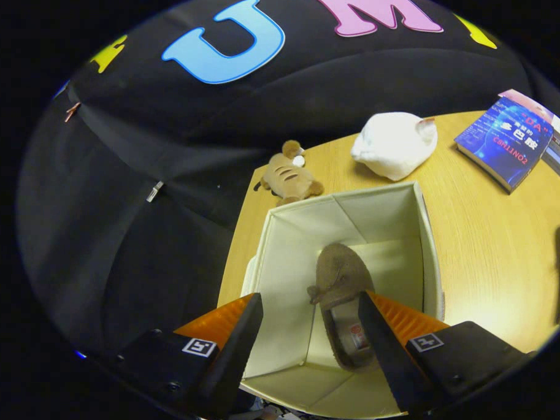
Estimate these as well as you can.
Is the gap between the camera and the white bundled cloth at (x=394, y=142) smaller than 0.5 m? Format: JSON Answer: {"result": true}
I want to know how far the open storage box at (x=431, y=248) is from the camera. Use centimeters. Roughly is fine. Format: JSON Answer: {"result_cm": 12}
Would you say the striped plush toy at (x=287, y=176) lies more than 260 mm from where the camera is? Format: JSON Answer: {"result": true}
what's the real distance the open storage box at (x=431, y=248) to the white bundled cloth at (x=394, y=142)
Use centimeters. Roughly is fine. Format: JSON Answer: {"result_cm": 25}
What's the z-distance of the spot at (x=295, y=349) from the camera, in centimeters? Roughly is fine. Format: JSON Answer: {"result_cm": 24}
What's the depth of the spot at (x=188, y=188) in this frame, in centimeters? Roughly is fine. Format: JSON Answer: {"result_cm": 88}
